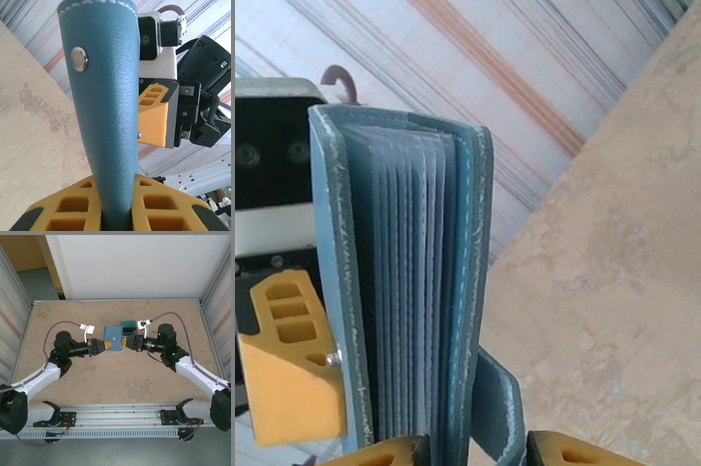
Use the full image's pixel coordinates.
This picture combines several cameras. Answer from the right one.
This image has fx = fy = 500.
the teal strap @ (502, 412) from fingertips, gripper axes:
right: 0.2 inches, up: 0.4 inches, forward: 0.1 inches
